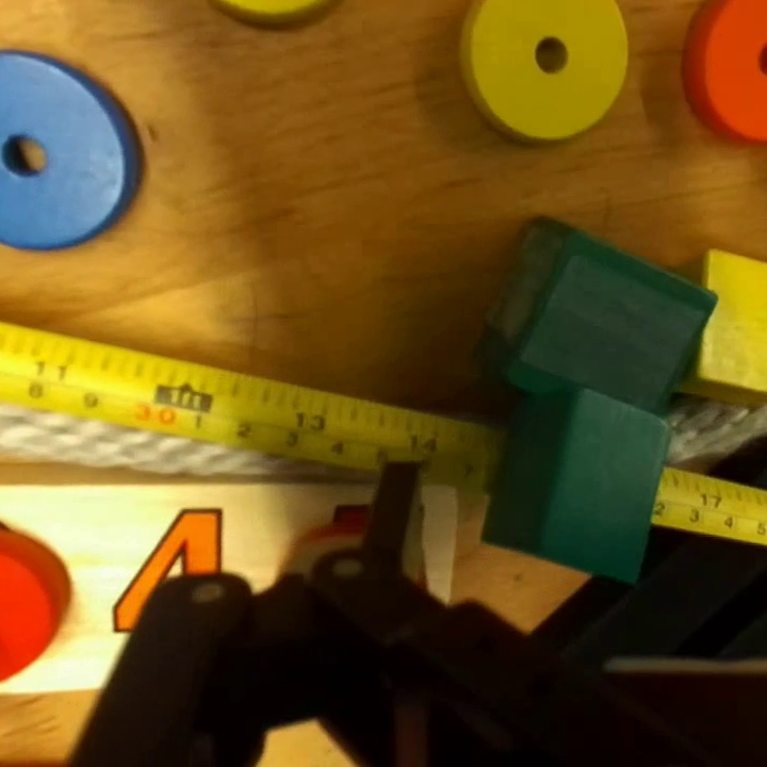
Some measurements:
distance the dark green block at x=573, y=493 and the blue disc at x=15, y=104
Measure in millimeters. The segment joining the dark green block at x=573, y=493 and the blue disc at x=15, y=104 has a length of 131 millimeters.
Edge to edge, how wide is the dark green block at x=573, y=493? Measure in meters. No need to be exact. The breadth of the dark green block at x=573, y=493 is about 0.03 meters.
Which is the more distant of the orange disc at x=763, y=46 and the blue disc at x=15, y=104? Between the orange disc at x=763, y=46 and the blue disc at x=15, y=104, the more distant from the lens is the orange disc.
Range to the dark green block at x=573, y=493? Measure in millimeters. The camera is separated from the dark green block at x=573, y=493 by 158 millimeters.
